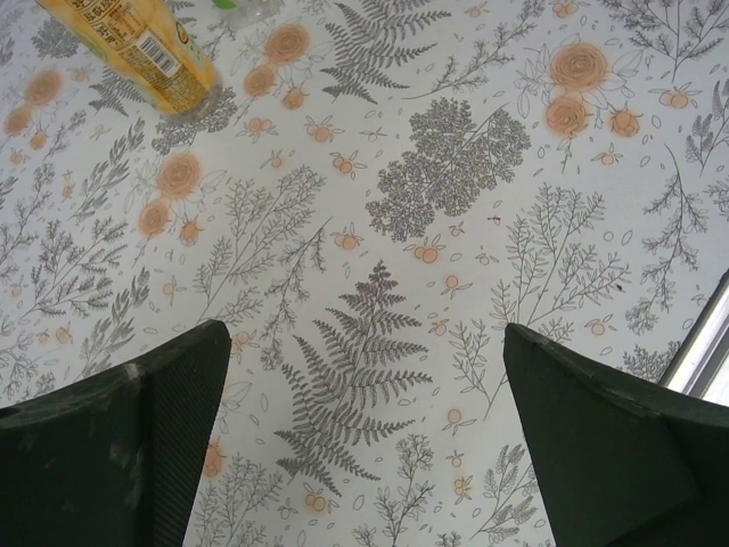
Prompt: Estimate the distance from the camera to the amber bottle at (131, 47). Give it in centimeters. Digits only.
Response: 30.0

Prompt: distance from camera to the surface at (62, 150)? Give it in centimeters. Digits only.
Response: 41.0

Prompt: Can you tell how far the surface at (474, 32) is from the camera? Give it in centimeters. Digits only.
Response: 35.0

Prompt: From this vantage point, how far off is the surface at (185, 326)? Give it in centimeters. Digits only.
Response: 34.2

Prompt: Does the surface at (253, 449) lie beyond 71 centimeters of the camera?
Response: no

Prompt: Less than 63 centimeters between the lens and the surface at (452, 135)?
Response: yes

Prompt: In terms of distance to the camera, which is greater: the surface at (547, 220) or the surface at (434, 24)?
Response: surface at (434, 24)

